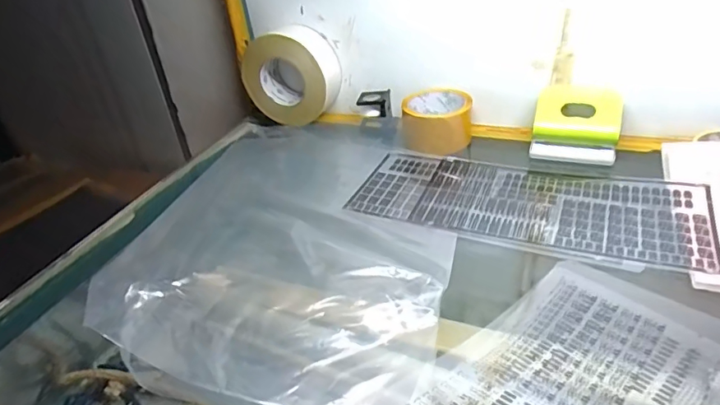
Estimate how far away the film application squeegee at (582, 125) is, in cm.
60.3
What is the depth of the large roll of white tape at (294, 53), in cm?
74.4
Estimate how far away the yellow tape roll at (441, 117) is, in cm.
67.1
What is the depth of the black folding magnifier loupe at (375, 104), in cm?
72.2
